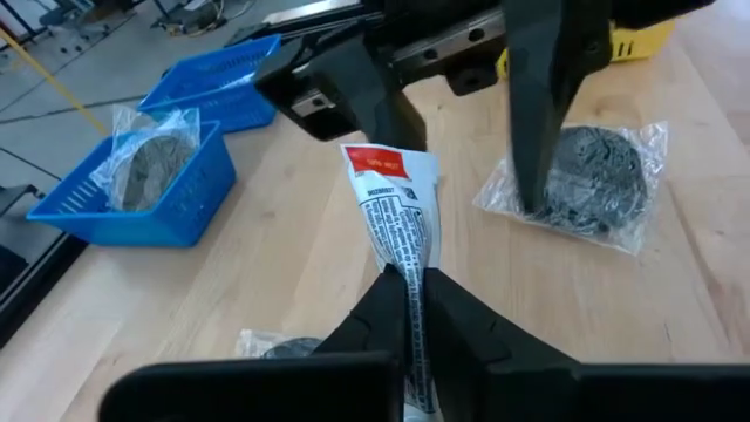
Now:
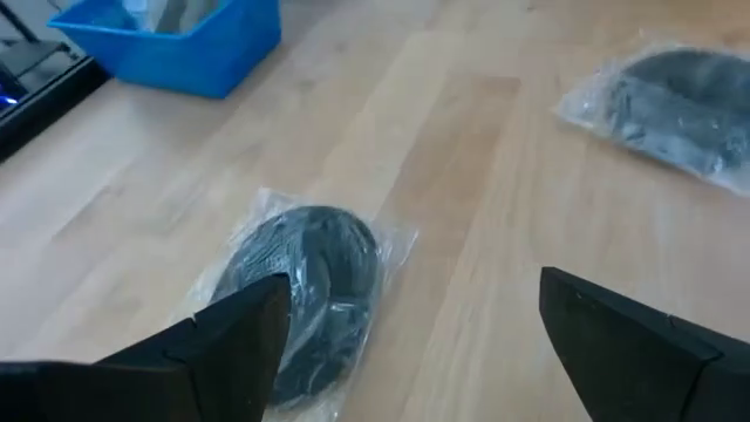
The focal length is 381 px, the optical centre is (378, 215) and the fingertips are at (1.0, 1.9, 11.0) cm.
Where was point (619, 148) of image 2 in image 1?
[533, 228]
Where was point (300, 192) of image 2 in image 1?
[278, 328]
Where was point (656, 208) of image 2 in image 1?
[571, 277]
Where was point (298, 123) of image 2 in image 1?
[265, 257]
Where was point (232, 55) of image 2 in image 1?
[195, 207]
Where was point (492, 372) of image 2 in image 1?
out of view
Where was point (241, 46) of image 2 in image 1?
[202, 196]
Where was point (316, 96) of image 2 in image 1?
[277, 227]
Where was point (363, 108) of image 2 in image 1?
[319, 231]
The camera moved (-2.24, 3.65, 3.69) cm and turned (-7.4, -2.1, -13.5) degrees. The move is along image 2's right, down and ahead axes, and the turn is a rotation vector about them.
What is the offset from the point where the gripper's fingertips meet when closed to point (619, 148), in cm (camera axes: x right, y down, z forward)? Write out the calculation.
Match in image 1: (533, 228)
Lens distortion: small
Corrected for the turn = (533, 228) rotated by (7.4, 2.1, 13.5) degrees = (547, 217)
Parallax in x = 547 − 619 = -72 px
Pixels from centre = 547 − 378 = 169 px
Depth = (focal length × move right − pixels from centre × move ahead) ÷ parallax = (381 × (-2.24) − 169 × 3.69) ÷ (-72) = (-853.44 − 623.61) ÷ (-72) = -1477.05 ÷ (-72) = 20.5 cm
Right of the camera ≈ 13.1 cm
Down from the camera ≈ -3.6 cm
From the fingertips = (right, down, depth) − fingertips = (13.1, -3.6, 20.5) − (1.0, 1.9, 11.0) = (12.1, -5.5, 9.5) cm
Between the fingers? no
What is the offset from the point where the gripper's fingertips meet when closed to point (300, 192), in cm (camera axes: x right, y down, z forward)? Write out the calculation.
Match in image 1: (278, 328)
Lens distortion: small
Corrected for the turn = (278, 328) rotated by (7.4, 2.1, 13.5) degrees = (278, 252)
Parallax in y = 252 − 192 = 60 px
Pixels from centre = 252 − 215 = 37 px
Depth = (focal length × move down − pixels from centre × move ahead) ÷ parallax = (381 × 3.65 − 37 × 3.69) ÷ 60 = (1390.65 − 136.53) ÷ 60 = 1254.12 ÷ 60 = 20.9 cm
Right of the camera = (x − centre x) × depth ÷ focal length = (300 − 378) × 20.9 ÷ 381 = -4.3 cm
Down from the camera = (y − centre y) × depth ÷ focal length = (192 − 215) × 20.9 ÷ 381 = -1.3 cm
From the fingertips = (right, down, depth) − fingertips = (-4.3, -1.3, 20.9) − (1.0, 1.9, 11.0) = (-5.3, -3.2, 9.9) cm
Between the fingers? no
